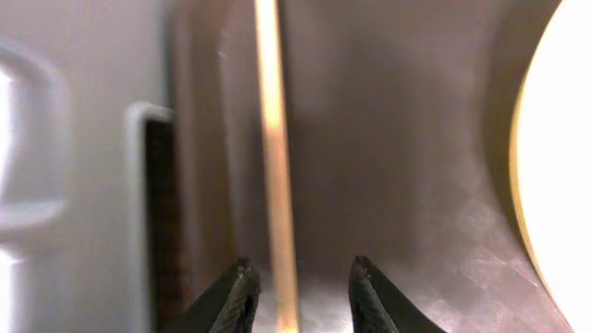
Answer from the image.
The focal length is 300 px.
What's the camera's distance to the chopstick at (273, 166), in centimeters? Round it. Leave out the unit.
11

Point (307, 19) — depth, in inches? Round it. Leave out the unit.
5

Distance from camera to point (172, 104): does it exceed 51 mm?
Yes.

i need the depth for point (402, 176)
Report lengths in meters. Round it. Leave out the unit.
0.11

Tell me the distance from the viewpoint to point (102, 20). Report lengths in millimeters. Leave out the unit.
86

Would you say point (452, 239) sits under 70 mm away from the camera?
No.

